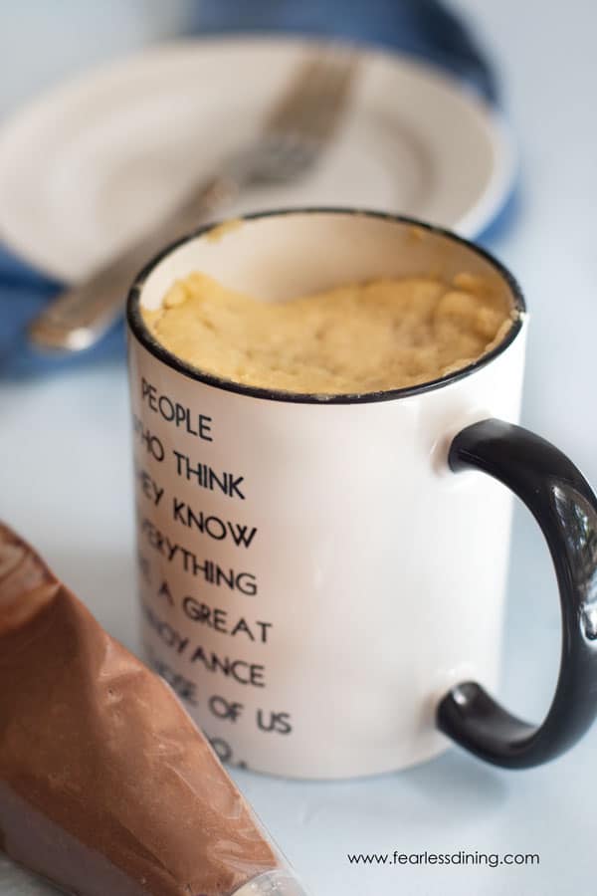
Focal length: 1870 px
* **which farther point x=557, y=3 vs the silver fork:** point x=557, y=3
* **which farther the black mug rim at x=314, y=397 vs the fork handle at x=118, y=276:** the fork handle
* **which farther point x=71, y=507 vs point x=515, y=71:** point x=515, y=71
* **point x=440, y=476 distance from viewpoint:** 15.5 inches
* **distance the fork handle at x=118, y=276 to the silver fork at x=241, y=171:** 3.5 inches
